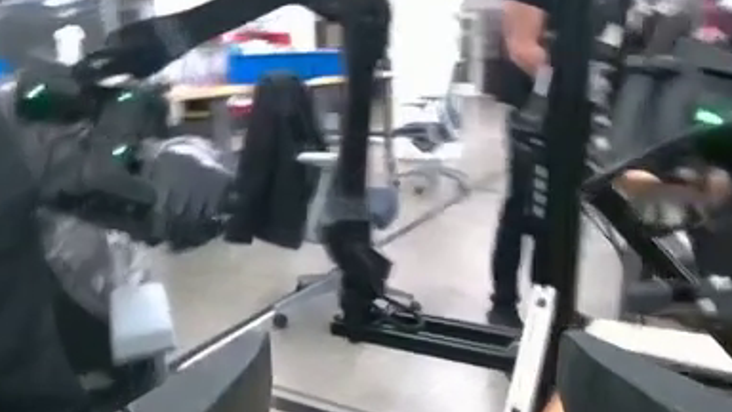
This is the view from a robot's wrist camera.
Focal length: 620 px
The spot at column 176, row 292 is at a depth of 327.4 centimeters.
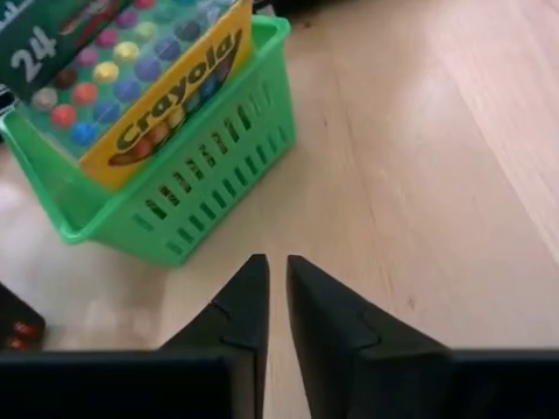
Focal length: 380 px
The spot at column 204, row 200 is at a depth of 15.8 centimeters.
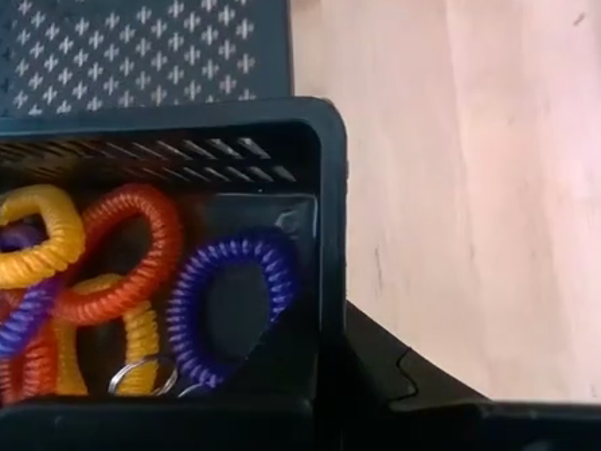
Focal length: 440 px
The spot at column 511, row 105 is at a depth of 31.7 centimeters.
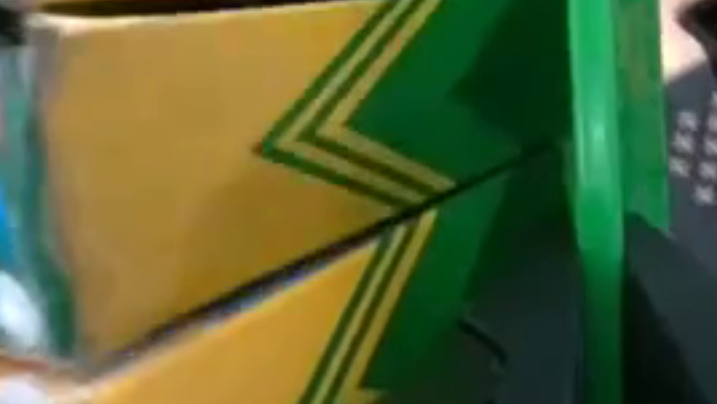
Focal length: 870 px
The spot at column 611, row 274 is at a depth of 8.8 centimeters.
